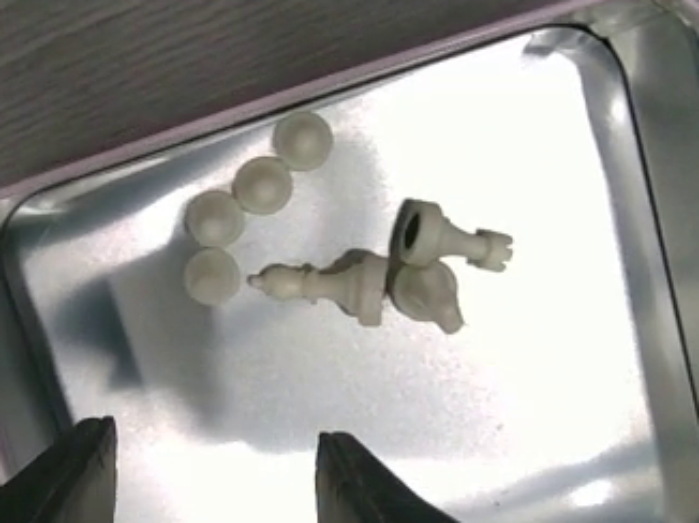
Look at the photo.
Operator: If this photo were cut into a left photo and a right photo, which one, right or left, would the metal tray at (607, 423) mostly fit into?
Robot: right
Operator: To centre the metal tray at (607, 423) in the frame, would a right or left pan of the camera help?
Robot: right
